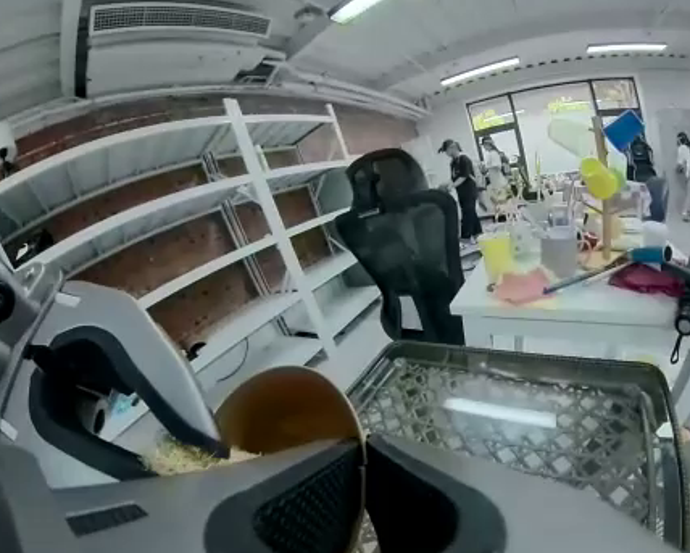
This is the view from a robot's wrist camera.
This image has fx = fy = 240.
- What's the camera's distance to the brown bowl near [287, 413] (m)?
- About 0.134 meters
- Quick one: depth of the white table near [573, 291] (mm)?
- About 352 millimeters
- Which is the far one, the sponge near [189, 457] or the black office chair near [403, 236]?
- The black office chair
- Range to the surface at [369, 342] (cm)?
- About 185.0 centimeters
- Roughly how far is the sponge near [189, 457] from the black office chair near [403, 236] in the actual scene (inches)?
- About 30.7 inches
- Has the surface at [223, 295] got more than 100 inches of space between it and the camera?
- Nope
